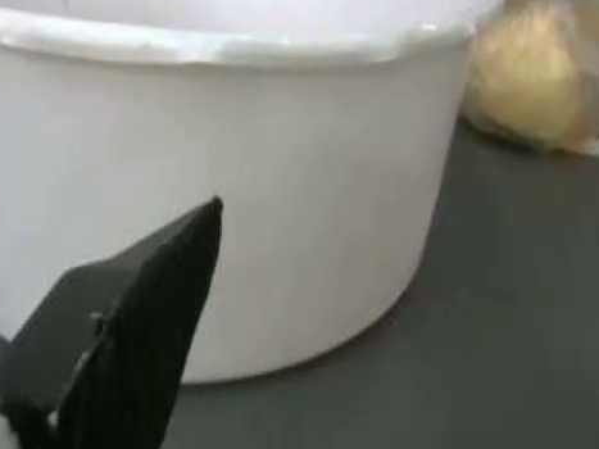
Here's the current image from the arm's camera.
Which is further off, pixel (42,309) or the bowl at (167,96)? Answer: bowl at (167,96)
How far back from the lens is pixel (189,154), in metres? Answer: 0.157
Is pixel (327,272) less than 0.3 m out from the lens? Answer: yes
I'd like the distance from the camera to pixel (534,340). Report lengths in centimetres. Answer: 22.3
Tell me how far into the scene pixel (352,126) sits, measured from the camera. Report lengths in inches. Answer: 6.6
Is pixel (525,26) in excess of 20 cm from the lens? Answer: yes
